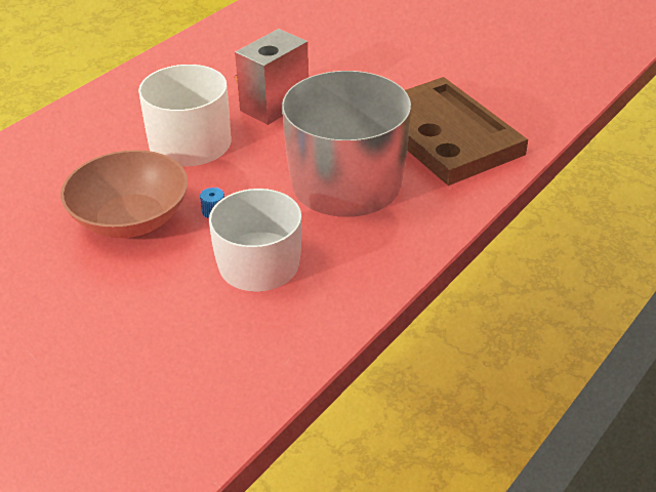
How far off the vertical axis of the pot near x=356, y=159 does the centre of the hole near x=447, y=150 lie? 10 cm
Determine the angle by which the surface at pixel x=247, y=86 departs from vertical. 0 deg
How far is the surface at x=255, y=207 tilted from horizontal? 88 deg
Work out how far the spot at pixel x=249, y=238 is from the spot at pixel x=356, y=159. 12 cm
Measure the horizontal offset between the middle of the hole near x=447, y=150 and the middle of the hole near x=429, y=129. 4 cm
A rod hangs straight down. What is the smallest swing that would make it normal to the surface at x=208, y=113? 90 deg
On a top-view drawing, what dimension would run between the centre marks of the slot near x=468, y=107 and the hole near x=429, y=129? 6 cm
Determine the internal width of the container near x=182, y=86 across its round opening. 8 cm
